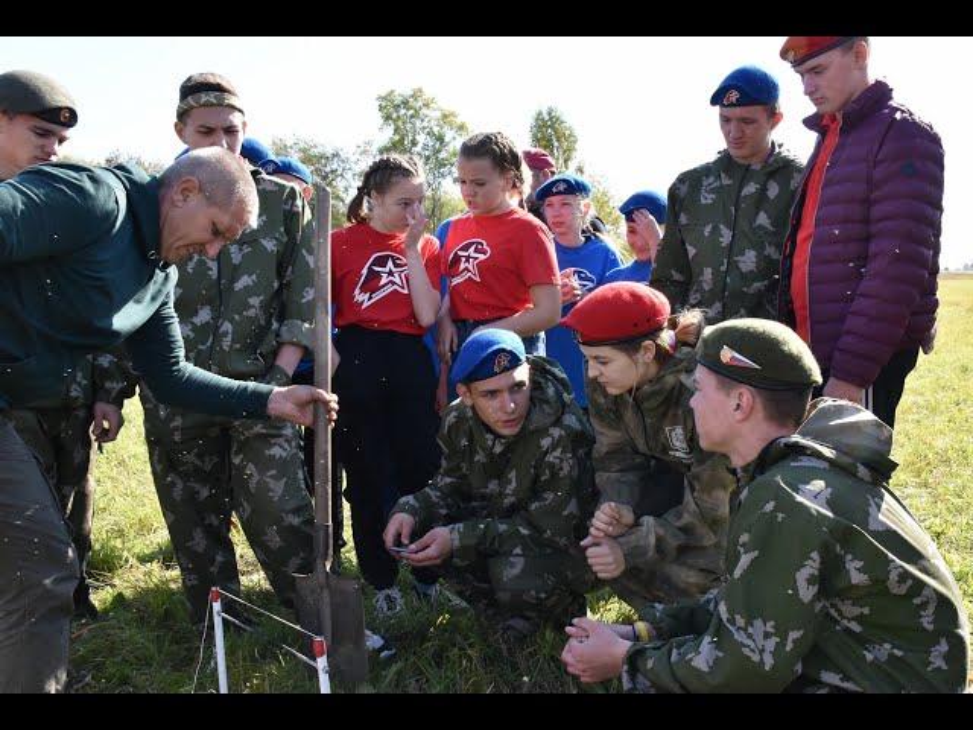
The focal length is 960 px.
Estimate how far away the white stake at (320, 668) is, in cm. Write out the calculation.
Edge pixels: (318, 636), (325, 694)
Real span ≈ 17.5 cm
Span in the image = √((325 - 318)² + (694 - 636)²) = 58 px
Depth = focal length · real span / span in the image = 960 · 17.5 / 58 = 289.7 cm
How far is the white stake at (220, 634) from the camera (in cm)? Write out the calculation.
Edge pixels: (215, 587), (223, 694)
Real span ≈ 38.4 cm
Span in the image = √((223 - 215)² + (694 - 587)²) = 107 px
Depth = focal length · real span / span in the image = 960 · 38.4 / 107 = 344.5 cm
